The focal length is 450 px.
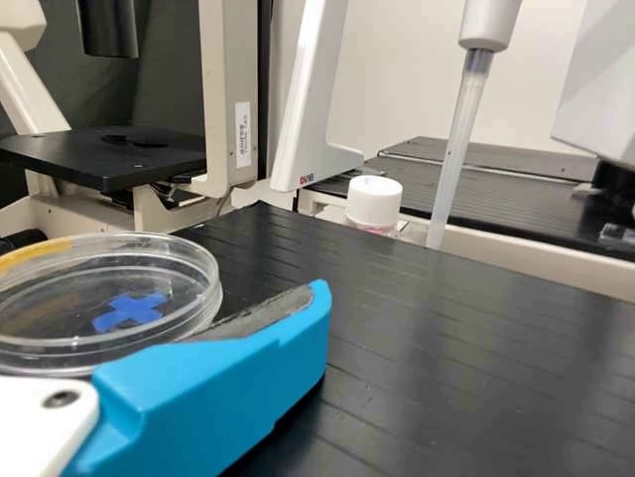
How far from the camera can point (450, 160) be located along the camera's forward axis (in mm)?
316

